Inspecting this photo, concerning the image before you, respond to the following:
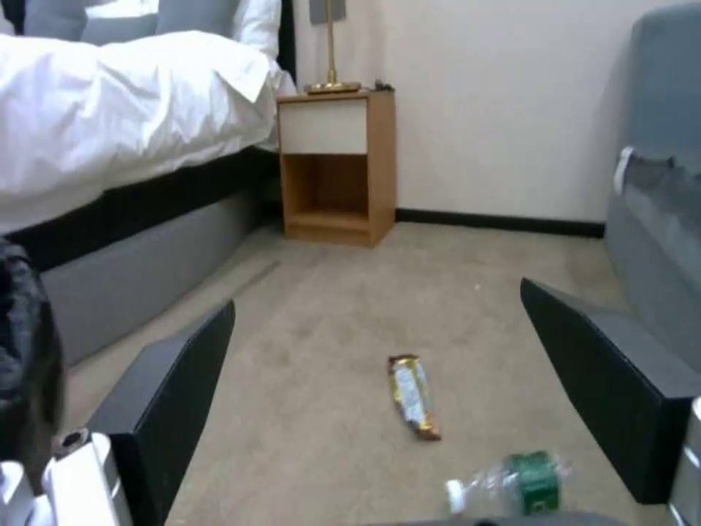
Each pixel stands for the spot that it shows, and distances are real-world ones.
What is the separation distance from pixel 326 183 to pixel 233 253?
54.2cm

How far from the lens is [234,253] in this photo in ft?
4.690

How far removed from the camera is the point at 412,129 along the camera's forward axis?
155.6 centimetres

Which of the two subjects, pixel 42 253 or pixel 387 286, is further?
pixel 387 286

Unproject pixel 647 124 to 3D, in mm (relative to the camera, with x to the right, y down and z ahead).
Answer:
(911, -311, 1090)

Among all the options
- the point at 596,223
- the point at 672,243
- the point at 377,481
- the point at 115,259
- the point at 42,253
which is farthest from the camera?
the point at 596,223

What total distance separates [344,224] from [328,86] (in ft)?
1.310

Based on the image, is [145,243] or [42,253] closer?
[42,253]

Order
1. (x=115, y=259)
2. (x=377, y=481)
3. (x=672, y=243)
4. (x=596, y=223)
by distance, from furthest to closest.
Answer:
(x=596, y=223), (x=115, y=259), (x=672, y=243), (x=377, y=481)

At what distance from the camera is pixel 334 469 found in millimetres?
583

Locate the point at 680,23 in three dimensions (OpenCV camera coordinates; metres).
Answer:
(0.951, -0.510, 1.030)

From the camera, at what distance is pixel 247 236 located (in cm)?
159.4

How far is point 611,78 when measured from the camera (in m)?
1.239

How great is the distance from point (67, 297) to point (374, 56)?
1.275m

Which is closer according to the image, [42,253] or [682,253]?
[682,253]

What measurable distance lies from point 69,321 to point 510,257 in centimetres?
129.8

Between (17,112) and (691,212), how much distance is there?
1.229 m

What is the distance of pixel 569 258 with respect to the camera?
122.9 centimetres

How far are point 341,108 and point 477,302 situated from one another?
702mm

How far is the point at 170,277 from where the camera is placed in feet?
3.530

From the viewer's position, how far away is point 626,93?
1.151 metres

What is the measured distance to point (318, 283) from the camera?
116.8 cm

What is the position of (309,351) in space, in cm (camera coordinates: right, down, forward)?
(-9.8, 16.6, 86.2)
